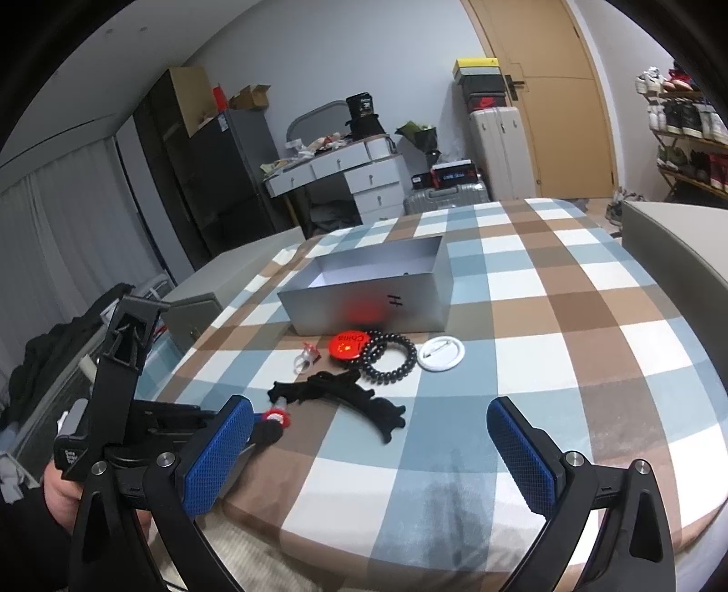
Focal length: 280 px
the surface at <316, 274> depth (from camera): 384 mm
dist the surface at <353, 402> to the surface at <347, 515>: 90 mm
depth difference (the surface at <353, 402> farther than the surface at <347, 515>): 70 mm
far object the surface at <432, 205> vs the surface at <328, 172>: the surface at <328, 172>
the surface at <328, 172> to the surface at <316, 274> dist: 1562 mm
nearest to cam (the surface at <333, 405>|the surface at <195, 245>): the surface at <333, 405>
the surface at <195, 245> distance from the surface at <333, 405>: 2916 mm
